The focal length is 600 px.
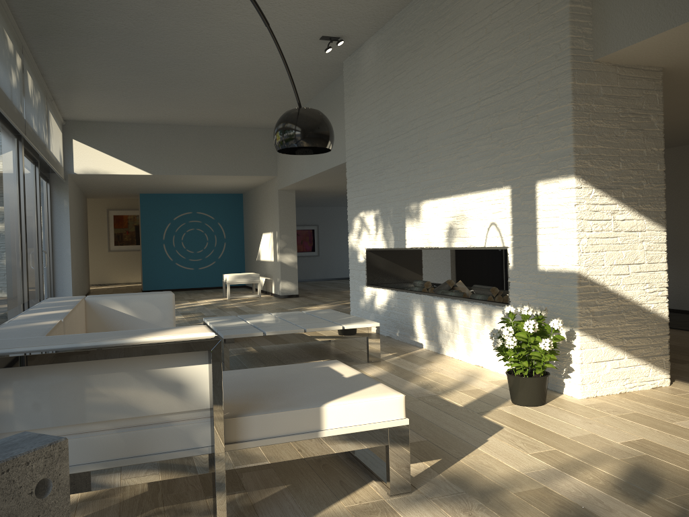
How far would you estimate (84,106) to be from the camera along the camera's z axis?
340 inches

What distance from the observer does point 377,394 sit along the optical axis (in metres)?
2.22

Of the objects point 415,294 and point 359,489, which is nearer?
point 359,489

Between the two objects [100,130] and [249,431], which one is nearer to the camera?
[249,431]

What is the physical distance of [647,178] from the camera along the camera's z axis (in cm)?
361

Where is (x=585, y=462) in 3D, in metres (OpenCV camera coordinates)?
(1.00, 0.87, 2.46)

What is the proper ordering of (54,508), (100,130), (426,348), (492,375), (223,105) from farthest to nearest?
(100,130) → (223,105) → (426,348) → (492,375) → (54,508)

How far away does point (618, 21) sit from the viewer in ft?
10.8

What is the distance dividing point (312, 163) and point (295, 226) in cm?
232

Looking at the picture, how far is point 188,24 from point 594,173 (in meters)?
4.00

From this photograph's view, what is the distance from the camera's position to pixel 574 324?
3.44 meters

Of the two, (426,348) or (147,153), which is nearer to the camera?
(426,348)

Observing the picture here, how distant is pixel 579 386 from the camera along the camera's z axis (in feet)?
11.3

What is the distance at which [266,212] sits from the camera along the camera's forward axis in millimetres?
11628

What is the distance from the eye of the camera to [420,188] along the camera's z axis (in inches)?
205

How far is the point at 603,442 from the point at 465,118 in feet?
8.49

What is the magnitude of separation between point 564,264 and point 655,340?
0.76m

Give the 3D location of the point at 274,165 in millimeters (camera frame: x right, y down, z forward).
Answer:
(-1248, -1521, 10696)

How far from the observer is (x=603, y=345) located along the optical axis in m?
3.49

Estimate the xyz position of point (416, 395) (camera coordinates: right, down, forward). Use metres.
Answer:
(0.44, 0.88, 3.63)

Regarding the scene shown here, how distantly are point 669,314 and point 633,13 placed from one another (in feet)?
15.7

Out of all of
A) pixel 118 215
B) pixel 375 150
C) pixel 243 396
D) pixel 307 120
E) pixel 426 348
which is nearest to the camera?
pixel 243 396

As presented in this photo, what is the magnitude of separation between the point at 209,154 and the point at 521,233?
294 inches
